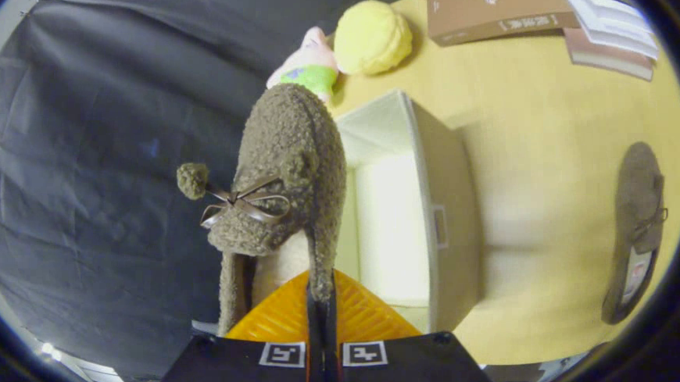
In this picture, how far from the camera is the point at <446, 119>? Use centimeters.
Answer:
36.3 cm
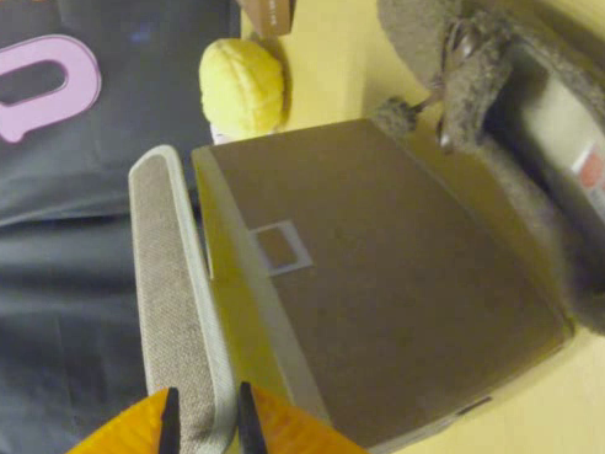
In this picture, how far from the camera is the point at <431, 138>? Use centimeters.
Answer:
30.5 cm
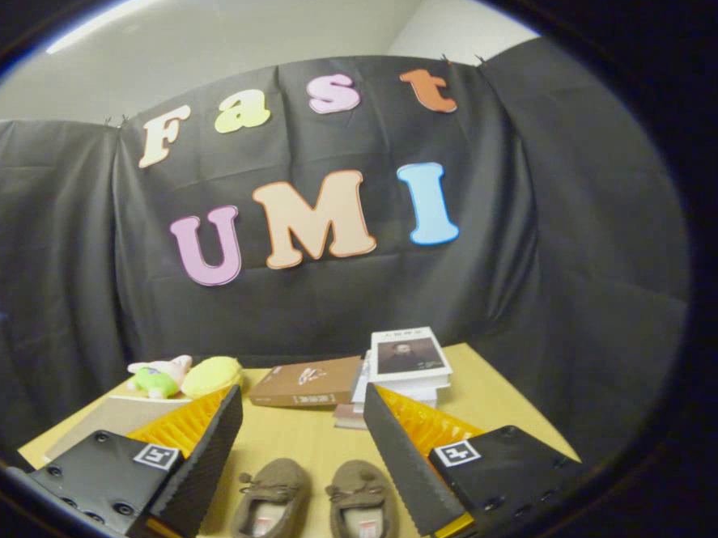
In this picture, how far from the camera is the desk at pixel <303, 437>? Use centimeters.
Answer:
43.3 cm
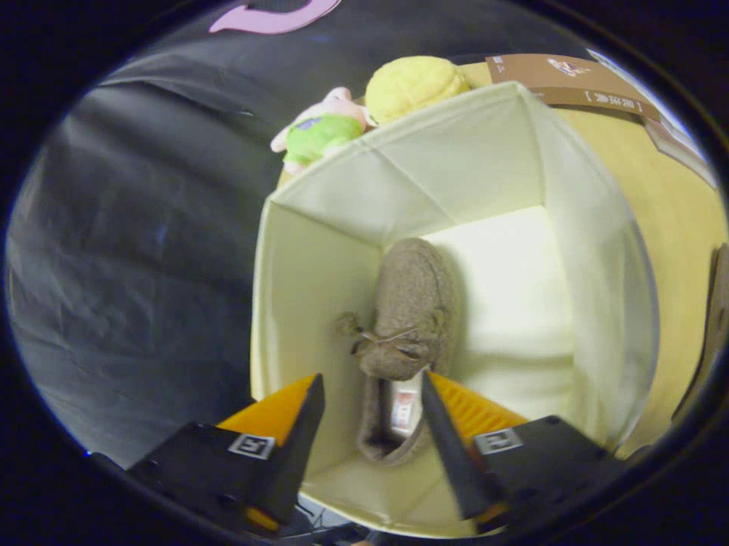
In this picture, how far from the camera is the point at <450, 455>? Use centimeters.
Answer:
6.4 cm
